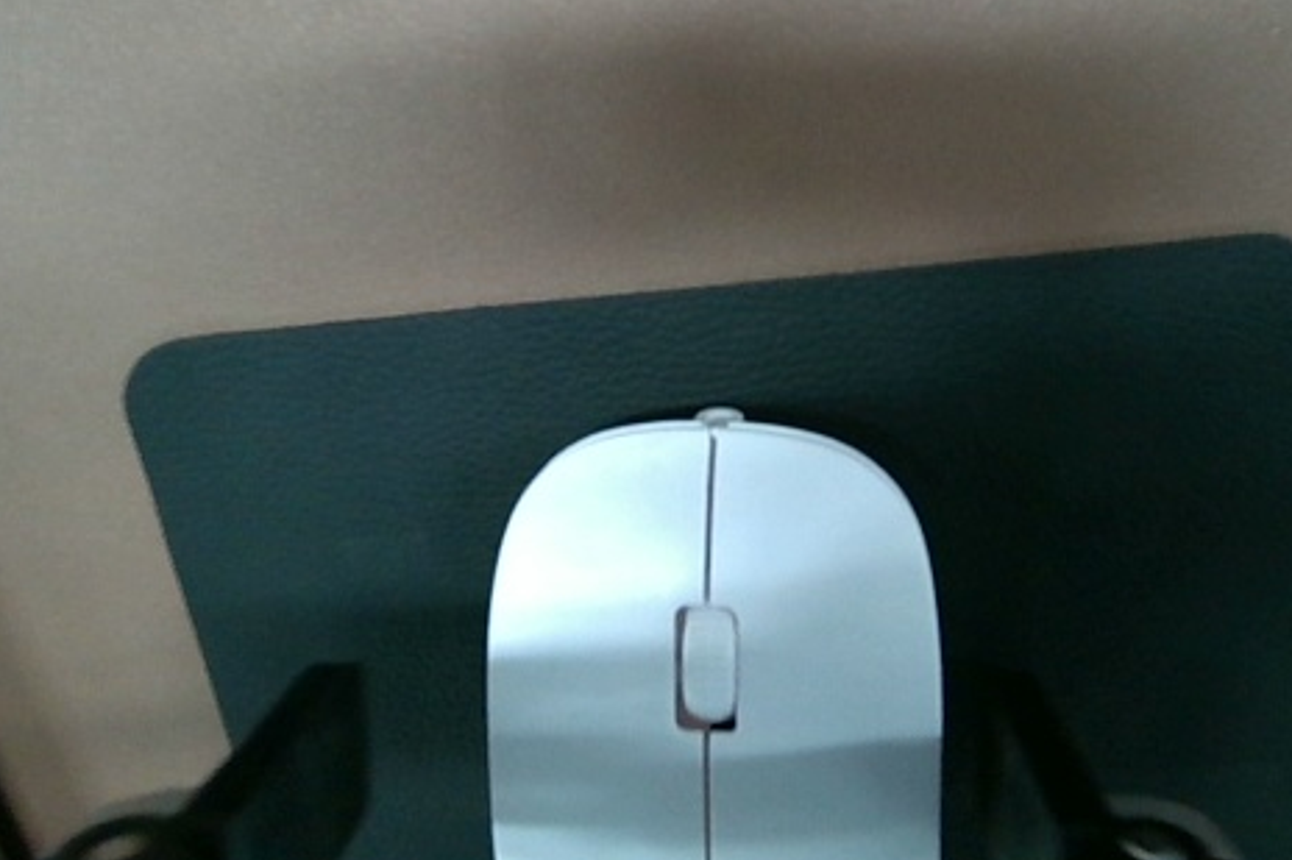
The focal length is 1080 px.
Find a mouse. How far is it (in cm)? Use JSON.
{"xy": [717, 655], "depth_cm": 13.6}
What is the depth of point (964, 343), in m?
0.138
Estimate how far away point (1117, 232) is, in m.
0.133
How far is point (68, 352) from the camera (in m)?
0.152
